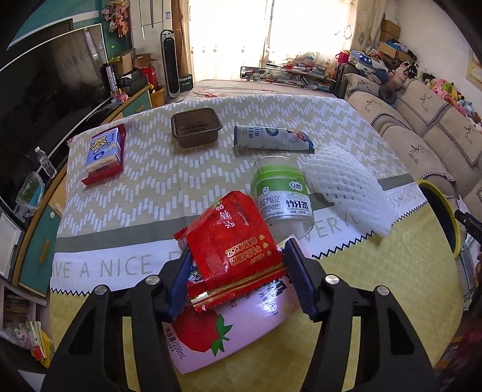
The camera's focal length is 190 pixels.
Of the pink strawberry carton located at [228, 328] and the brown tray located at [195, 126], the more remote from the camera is the brown tray.
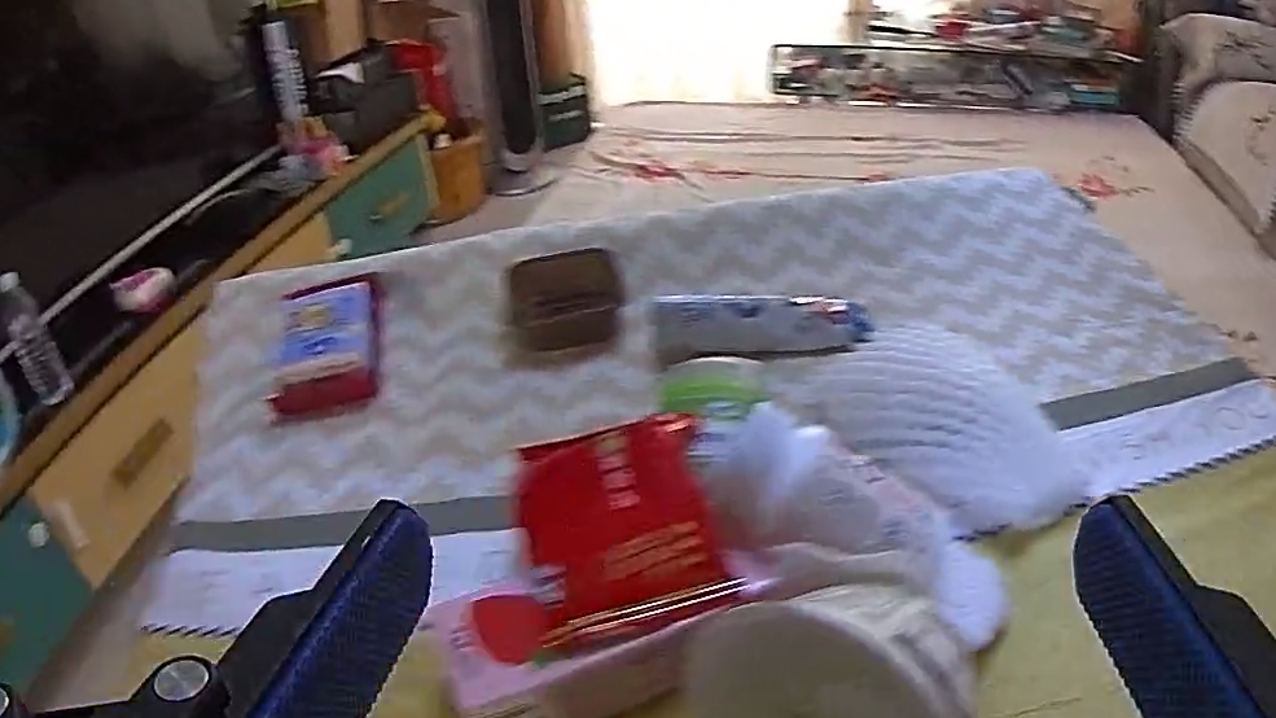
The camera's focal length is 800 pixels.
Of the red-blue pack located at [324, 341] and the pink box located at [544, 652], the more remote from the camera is the red-blue pack.
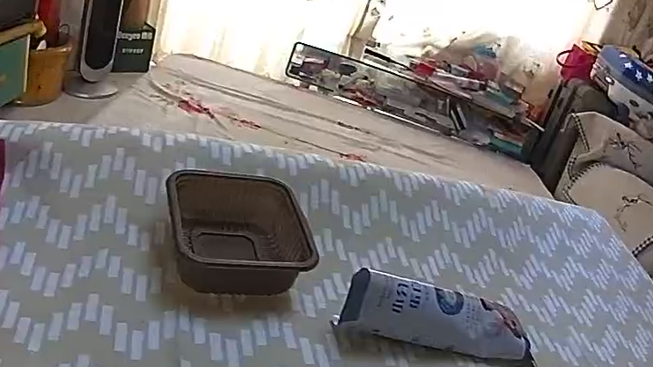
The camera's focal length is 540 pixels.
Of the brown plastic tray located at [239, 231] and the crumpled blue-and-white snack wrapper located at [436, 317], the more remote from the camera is the brown plastic tray.
